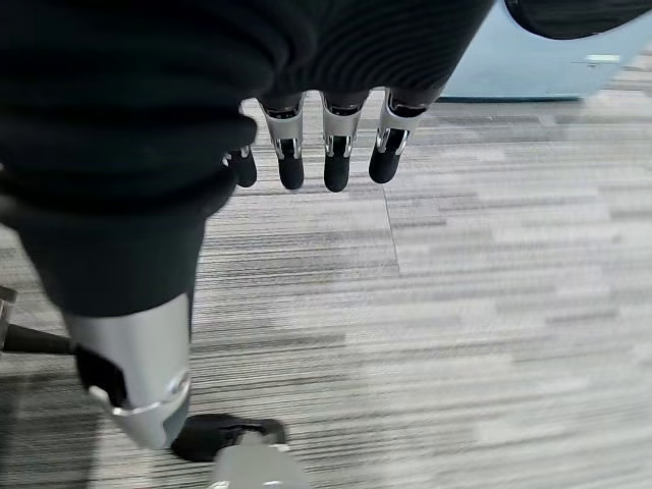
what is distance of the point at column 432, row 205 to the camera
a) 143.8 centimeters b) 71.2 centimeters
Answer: b
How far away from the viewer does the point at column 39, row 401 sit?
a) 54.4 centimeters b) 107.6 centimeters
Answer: a
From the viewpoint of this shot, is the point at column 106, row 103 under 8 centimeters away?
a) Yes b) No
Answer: a
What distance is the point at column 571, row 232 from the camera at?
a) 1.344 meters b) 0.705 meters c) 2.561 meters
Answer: b
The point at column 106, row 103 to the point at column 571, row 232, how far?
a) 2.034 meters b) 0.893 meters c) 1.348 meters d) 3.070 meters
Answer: b
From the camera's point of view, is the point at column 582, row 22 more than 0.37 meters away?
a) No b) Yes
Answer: b
